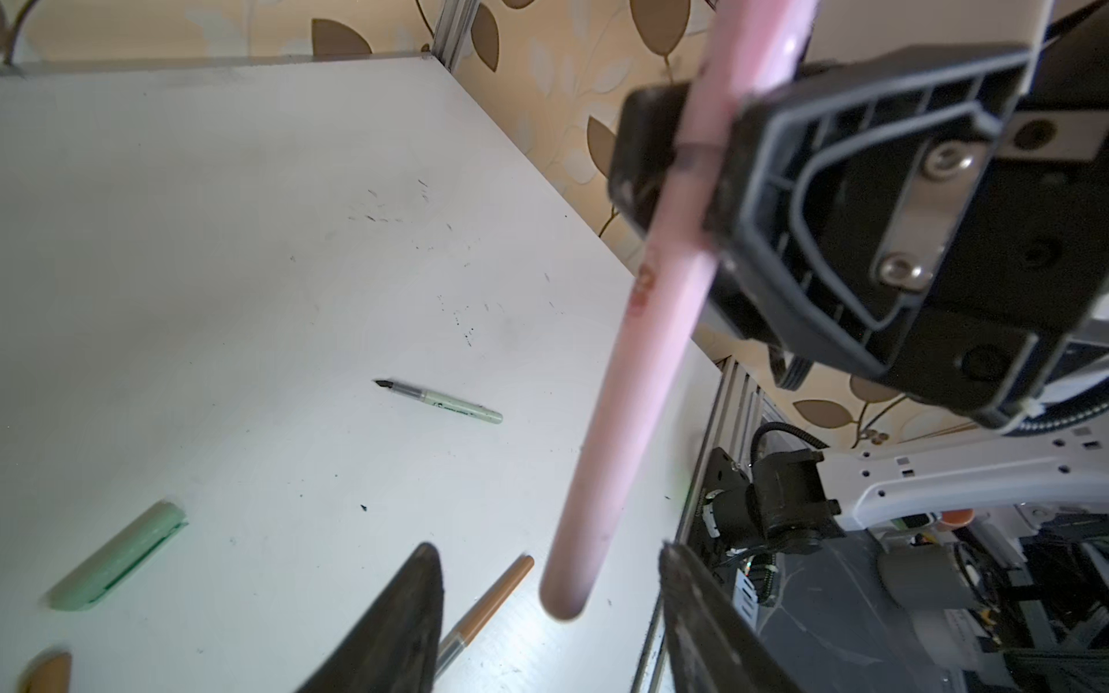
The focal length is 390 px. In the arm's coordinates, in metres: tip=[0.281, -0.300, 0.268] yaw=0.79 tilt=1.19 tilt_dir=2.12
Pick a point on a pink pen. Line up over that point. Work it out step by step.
Pink pen: at (630, 360)
Going straight down, the gripper lands at: (365, 633)
Gap right in the picture: about -0.016 m (as if seen from straight overhead; perspective puts the point's pixel right of the landing spot)
Gap up in the picture: about 0.019 m
Picture right, in the arm's axes = (cos(yaw), sin(yaw)) = (cos(0.79), sin(0.79)) = (0.704, 0.710)
Picture up, in the arm's axes = (-sin(yaw), cos(yaw)) = (-0.710, 0.704)
Move = gap right * picture right + gap up * picture up = -0.016 * (0.704, 0.710) + 0.019 * (-0.710, 0.704) = (-0.025, 0.002) m
Goal = tip + move = (0.281, -0.300) + (-0.025, 0.002) = (0.256, -0.298) m
Distance to move = sqrt((-0.025)^2 + 0.002^2) = 0.025 m
Lined up before moving (within 0.02 m)? 0.025 >= 0.02, so no
